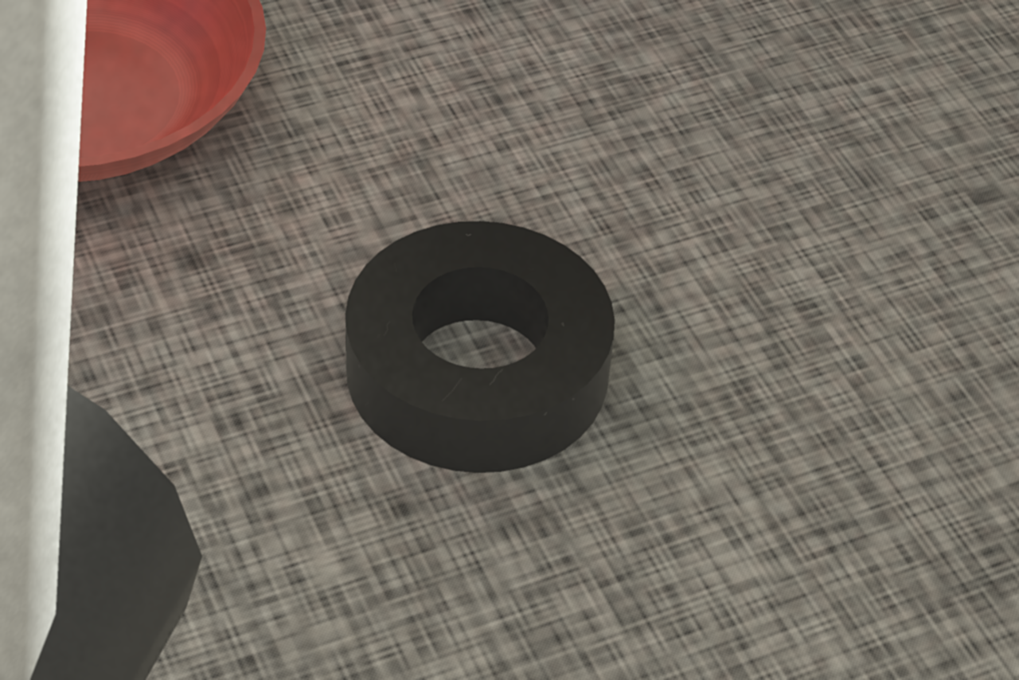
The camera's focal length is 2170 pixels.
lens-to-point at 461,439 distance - 49 cm
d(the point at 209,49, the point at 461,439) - 15 cm
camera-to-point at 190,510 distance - 49 cm
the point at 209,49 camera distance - 58 cm
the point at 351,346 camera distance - 50 cm
